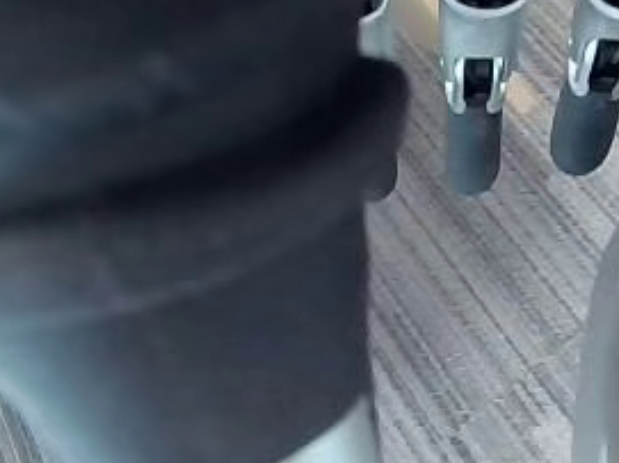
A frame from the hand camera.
Compare the depth of the surface at (327,195) and the surface at (421,334); which is closer to the camera?
Answer: The surface at (327,195)
Compare the depth of the surface at (597,71) and the surface at (428,299); which is closer to the camera?
Answer: The surface at (597,71)
Compare the depth of the surface at (400,240) and the surface at (588,94); which is closer to the camera?
Answer: The surface at (588,94)
Next, the distance between the surface at (588,94) and the surface at (428,299).
Answer: 51 centimeters
Depth reading at the surface at (419,356)?
Answer: 66 centimeters
